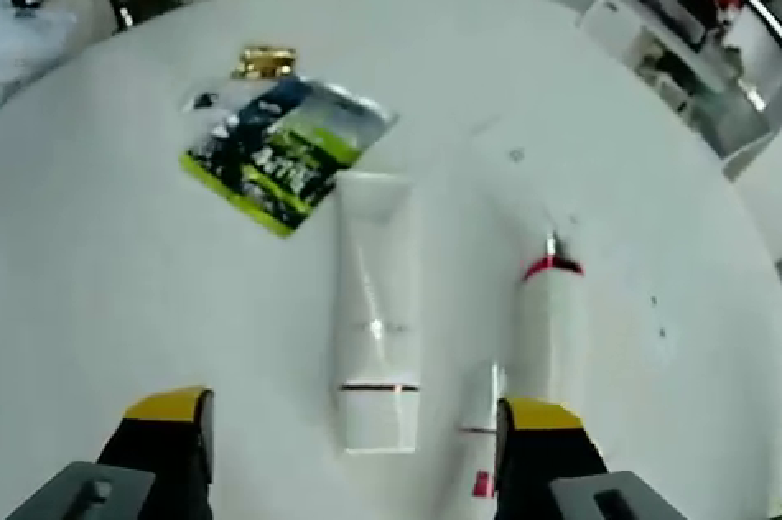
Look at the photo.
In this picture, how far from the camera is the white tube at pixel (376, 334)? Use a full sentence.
The range from the camera to the white tube at pixel (376, 334) is 17.9cm.

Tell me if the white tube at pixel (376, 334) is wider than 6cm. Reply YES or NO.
NO.

